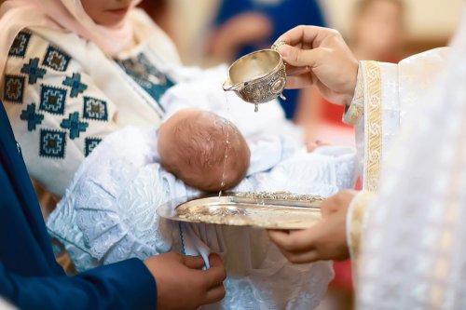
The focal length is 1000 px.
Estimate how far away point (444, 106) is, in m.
1.06
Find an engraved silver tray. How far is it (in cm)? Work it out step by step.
Location: (246, 209)
Endpoints: (157, 209), (319, 211)
Apparent size = √((319 - 157)² + (211 - 209)²) = 162 px
True size ≈ 21.6 cm
Distance from the camera = focal length × true size / apparent size = 1000 × 21.6 / 162 = 133.3 cm
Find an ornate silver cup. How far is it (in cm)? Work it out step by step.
Location: (257, 77)
Endpoints: (224, 89), (284, 67)
Apparent size = √((284 - 224)² + (89 - 67)²) = 64 px
True size ≈ 8.9 cm
Distance from the camera = focal length × true size / apparent size = 1000 × 8.9 / 64 = 139.1 cm
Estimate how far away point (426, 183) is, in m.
1.07
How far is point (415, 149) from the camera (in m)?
1.06
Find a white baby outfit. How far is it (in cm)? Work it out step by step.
Location: (145, 185)
Endpoints: (61, 199), (349, 185)
Apparent size = √((349 - 61)² + (199 - 185)²) = 288 px
True size ≈ 41.3 cm
Distance from the camera = focal length × true size / apparent size = 1000 × 41.3 / 288 = 143.4 cm
